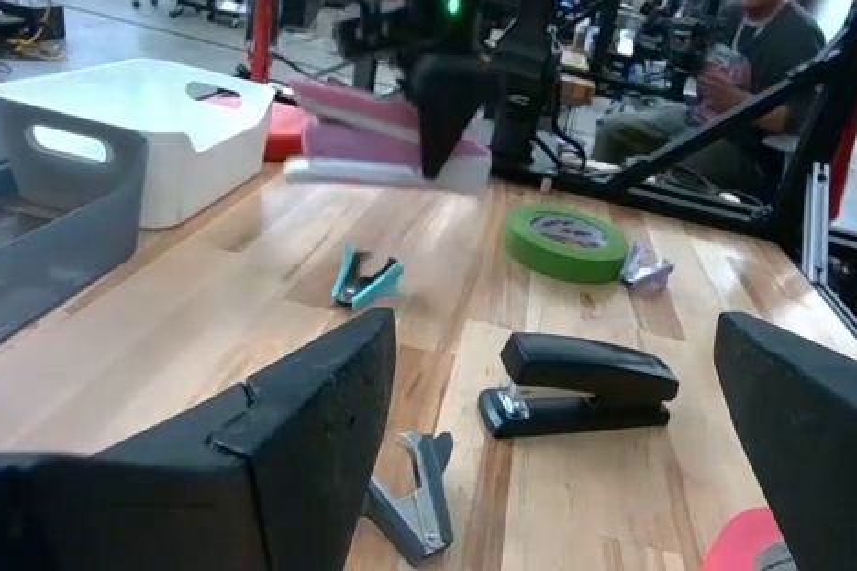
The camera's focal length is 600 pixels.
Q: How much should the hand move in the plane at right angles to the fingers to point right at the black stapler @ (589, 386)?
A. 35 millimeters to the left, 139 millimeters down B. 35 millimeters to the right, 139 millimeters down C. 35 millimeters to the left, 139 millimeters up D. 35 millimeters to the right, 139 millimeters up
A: B. 35 millimeters to the right, 139 millimeters down
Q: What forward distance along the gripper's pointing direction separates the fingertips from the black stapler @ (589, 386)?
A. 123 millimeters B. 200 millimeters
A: B. 200 millimeters
